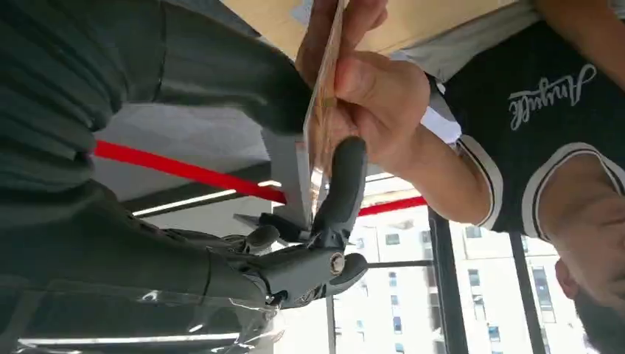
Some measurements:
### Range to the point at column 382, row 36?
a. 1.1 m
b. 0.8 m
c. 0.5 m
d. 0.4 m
c. 0.5 m

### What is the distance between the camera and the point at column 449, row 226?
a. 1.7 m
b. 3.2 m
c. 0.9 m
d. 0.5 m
b. 3.2 m

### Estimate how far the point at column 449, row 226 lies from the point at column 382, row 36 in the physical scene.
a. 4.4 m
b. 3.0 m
b. 3.0 m

